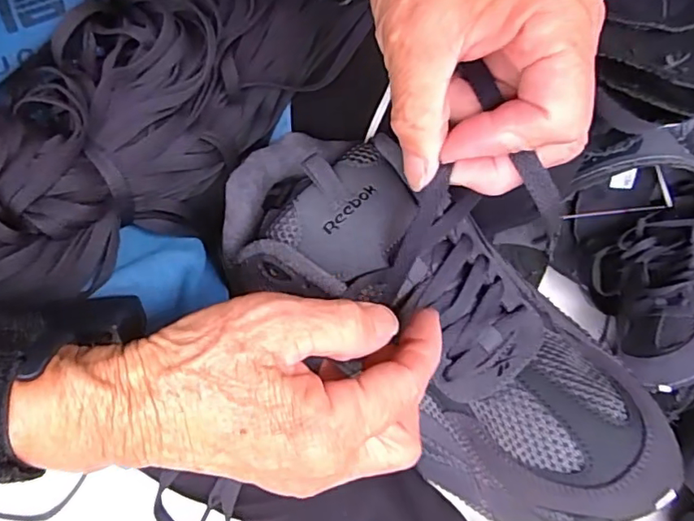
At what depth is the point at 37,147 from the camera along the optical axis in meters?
0.25

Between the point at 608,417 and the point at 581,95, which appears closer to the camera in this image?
the point at 581,95

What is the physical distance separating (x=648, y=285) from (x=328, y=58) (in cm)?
44.8

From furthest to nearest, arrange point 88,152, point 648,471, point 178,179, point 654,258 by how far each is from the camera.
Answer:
point 654,258 > point 178,179 > point 88,152 > point 648,471

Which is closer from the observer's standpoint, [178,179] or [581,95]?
[581,95]

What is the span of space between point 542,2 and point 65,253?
0.738 ft

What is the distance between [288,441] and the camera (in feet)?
0.59

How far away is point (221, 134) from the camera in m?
0.30

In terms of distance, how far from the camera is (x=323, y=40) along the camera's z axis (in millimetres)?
318

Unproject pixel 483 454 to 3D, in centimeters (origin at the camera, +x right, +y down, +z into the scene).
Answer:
(6.3, 9.1, 27.0)

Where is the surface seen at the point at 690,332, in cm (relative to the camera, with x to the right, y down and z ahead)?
(31.9, 6.6, 55.5)

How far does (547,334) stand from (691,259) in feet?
1.30

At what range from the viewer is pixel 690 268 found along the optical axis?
57.9cm

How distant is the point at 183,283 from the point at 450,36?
0.18 meters

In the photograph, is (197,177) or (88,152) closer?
(88,152)

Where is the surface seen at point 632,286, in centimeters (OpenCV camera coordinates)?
(29.8, 2.6, 61.5)

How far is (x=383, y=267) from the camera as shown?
0.857 feet

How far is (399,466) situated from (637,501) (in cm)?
10.6

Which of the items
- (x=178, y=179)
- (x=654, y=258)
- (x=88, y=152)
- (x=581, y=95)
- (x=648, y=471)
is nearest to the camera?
(x=581, y=95)

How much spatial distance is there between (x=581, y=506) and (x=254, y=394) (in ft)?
0.53

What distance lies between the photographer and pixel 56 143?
0.835ft

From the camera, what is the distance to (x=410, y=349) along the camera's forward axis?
0.709 feet

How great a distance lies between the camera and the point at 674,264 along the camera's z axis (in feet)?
1.95
